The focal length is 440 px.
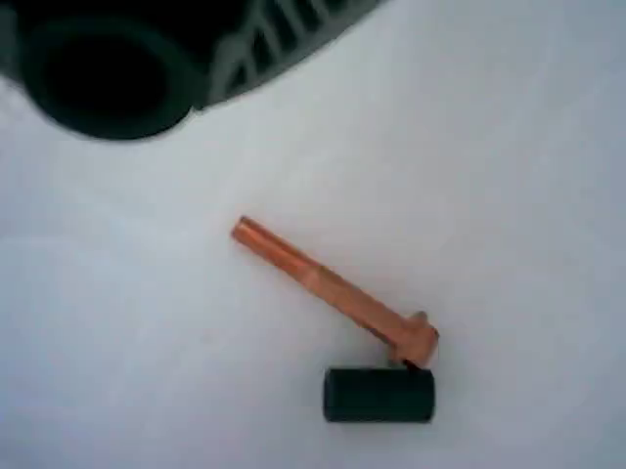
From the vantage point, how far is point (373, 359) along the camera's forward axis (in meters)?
0.305

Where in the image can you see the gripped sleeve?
[99,79]

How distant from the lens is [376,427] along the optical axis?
0.983 feet

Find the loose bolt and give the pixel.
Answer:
(333,287)

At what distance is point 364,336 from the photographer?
308 millimetres

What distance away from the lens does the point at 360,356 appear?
306 mm

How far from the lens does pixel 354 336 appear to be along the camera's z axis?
307 millimetres

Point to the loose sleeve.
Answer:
(379, 394)

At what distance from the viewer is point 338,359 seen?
0.305 m
